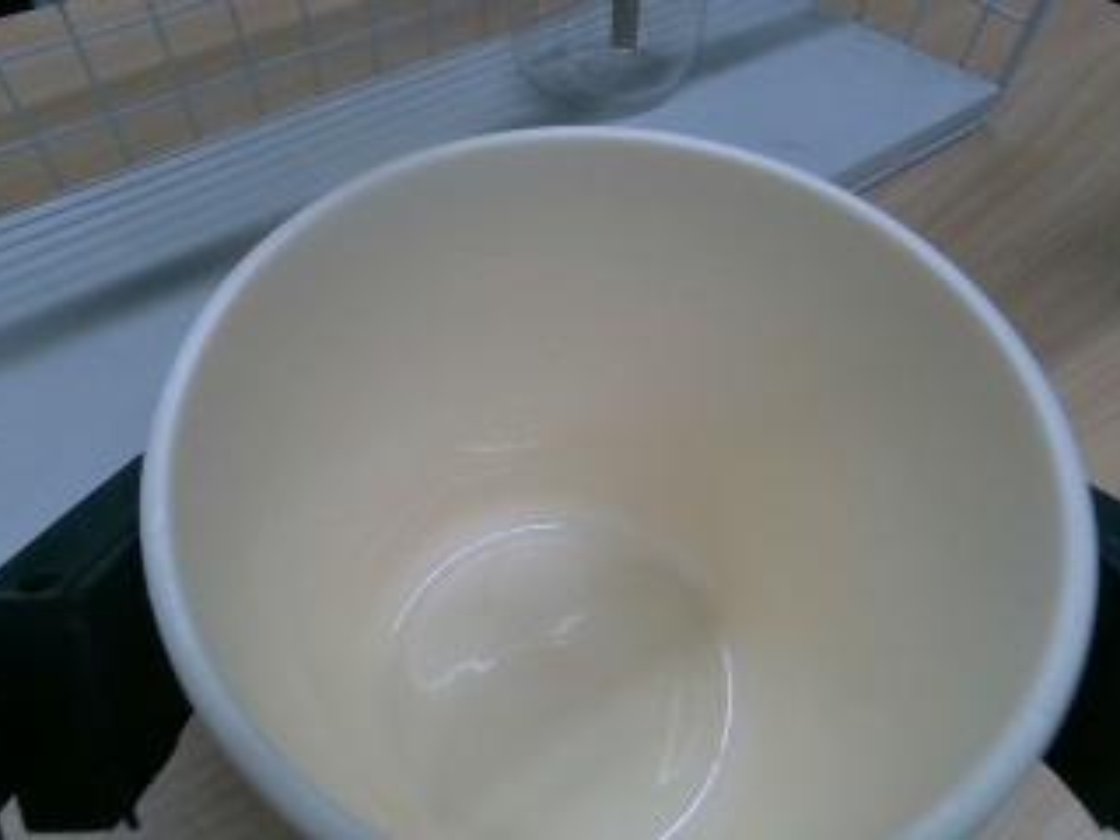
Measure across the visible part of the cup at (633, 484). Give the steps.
Physical span ~ 8.4 cm
Endpoints: (141, 484), (1083, 484)
Span in pixels = 1083 - 141 = 942 px
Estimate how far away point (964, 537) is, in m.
0.078
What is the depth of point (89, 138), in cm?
30.8
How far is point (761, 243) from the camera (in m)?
0.094
